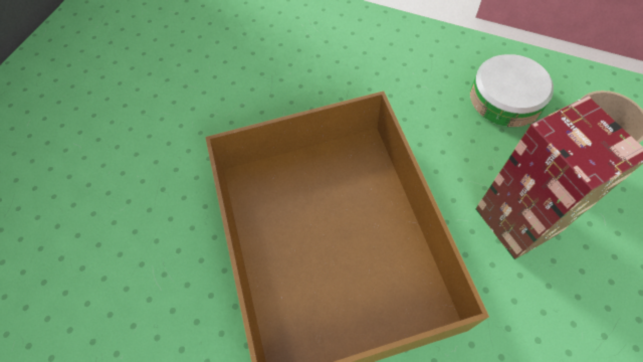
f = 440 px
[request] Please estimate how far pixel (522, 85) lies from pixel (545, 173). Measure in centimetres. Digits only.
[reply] 19.2
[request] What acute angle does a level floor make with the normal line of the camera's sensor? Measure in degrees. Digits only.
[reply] 62
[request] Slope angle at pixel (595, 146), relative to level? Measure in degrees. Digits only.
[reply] 0
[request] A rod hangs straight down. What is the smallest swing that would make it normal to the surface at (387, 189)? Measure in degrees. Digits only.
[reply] 0
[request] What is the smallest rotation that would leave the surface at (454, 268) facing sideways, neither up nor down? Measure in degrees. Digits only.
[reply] 0
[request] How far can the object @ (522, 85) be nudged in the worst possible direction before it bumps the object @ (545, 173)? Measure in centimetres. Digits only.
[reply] 7.4
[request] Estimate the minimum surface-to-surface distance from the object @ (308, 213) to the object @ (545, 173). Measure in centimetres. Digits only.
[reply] 6.0
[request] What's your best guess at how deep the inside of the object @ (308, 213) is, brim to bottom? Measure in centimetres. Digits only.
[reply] 6.1
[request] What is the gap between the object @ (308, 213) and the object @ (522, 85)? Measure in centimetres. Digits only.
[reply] 11.4
